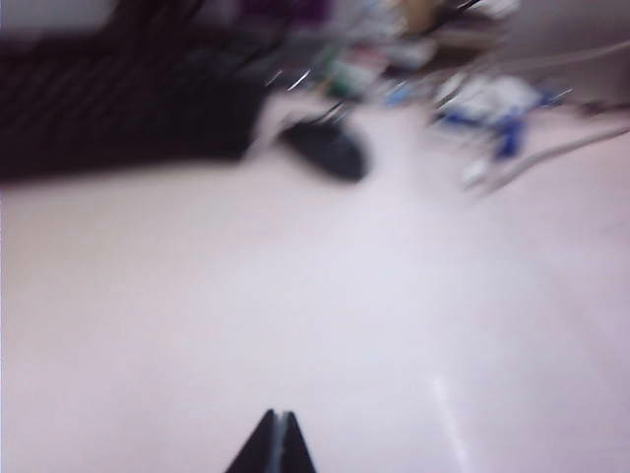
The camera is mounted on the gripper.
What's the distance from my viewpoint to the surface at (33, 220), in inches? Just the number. 13.1
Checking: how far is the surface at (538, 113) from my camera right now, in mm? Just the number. 592
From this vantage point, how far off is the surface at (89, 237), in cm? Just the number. 32.2
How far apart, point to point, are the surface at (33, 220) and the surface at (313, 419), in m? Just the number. 0.256
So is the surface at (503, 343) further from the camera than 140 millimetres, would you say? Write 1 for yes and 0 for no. 1
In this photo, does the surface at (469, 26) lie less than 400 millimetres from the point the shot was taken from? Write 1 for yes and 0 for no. 0
